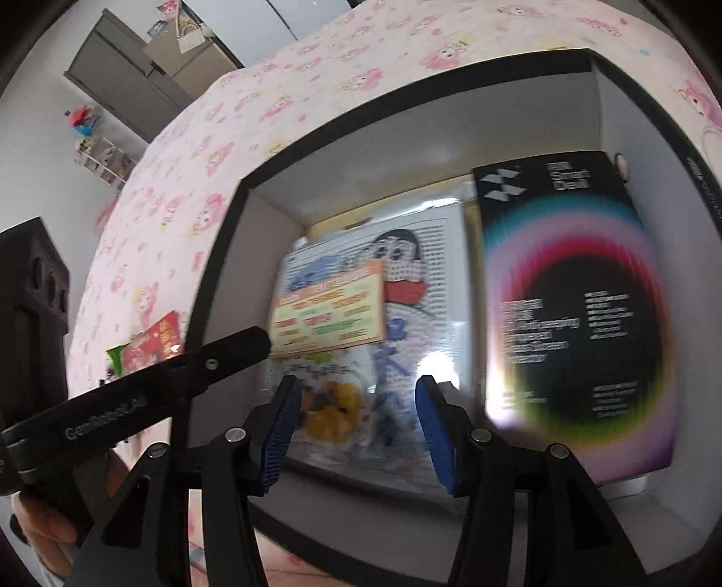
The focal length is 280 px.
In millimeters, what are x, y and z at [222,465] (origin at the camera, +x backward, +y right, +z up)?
(-60, -37, -43)

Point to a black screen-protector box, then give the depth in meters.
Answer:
(572, 316), 0.100 meters

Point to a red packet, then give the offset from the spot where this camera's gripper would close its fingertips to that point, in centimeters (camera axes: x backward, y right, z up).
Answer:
(153, 343), offset (-18.6, -28.8, -1.3)

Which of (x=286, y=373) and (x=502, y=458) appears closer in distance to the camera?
(x=502, y=458)

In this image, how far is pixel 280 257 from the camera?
25.6 centimetres

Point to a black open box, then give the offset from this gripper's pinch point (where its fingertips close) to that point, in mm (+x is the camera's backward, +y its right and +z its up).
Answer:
(212, 279), offset (-66, -113, 59)

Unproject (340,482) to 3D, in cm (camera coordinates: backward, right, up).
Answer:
(-15.6, -1.1, -11.4)

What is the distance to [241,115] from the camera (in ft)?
1.630

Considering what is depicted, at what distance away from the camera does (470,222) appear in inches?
6.12

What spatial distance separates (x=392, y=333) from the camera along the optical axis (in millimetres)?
155

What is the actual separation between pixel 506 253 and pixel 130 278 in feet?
2.180

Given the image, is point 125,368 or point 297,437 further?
point 125,368

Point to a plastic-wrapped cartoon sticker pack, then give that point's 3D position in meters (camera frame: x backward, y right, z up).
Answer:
(406, 333), at (-0.151, 0.027, -0.014)

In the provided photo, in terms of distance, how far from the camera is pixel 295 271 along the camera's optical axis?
234 millimetres

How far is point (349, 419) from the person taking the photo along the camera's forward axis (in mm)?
154

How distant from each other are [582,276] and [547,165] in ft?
0.253

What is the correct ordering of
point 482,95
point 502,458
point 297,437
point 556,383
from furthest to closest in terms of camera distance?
point 297,437, point 482,95, point 556,383, point 502,458

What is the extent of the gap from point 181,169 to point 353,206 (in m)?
0.599

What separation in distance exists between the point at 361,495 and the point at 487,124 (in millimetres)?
250

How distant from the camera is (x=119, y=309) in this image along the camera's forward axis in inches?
17.22

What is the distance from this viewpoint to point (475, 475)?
6.3cm
